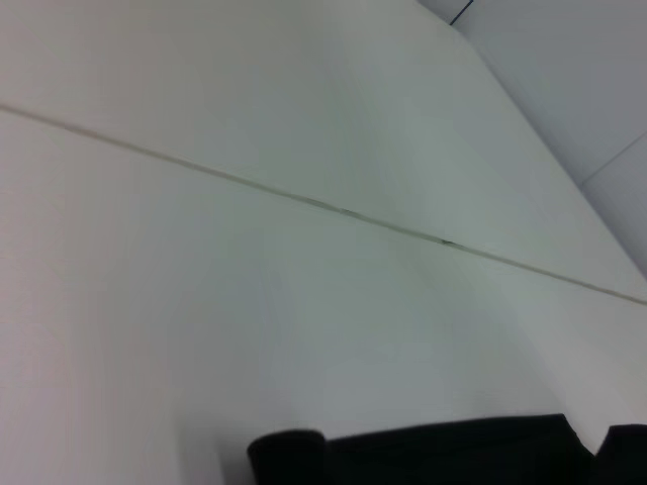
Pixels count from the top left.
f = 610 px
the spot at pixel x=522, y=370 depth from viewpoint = 41.2 cm
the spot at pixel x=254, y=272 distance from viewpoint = 29.9 cm
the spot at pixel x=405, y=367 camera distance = 32.9 cm
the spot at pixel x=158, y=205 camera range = 28.6 cm
